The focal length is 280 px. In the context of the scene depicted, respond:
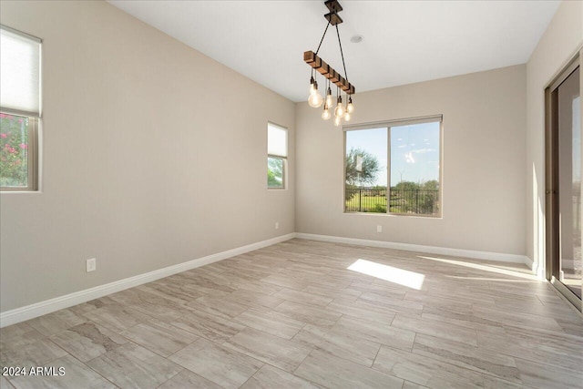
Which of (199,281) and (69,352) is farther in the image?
(199,281)

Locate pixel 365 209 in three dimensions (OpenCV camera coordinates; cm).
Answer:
(143, 30, 540)

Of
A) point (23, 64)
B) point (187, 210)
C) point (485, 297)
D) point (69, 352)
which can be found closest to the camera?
point (69, 352)

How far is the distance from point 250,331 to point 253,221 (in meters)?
2.83

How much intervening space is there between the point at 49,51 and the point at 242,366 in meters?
2.94

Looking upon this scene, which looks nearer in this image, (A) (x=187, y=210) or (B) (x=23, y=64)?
(B) (x=23, y=64)

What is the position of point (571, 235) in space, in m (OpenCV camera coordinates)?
(2.72, 0.40, 2.72)

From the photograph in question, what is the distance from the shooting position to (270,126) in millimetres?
5375

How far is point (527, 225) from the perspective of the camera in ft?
13.0

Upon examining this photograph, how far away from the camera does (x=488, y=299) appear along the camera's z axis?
271cm

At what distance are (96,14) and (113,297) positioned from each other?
8.99 feet

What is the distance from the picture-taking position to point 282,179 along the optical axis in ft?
19.0

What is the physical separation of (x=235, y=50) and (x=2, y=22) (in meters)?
2.23

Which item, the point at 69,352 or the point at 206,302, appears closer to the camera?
the point at 69,352

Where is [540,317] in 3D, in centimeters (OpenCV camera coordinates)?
(207, 102, 232)

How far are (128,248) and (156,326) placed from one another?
1168 millimetres

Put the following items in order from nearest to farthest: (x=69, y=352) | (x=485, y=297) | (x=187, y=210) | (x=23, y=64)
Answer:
(x=69, y=352), (x=23, y=64), (x=485, y=297), (x=187, y=210)

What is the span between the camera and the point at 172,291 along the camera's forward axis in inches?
113

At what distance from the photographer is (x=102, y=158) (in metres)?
2.76

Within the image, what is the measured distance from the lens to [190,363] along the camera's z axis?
1705 mm

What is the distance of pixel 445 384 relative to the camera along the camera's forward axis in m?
1.52

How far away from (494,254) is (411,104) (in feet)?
8.91

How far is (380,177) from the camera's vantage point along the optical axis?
5254 mm
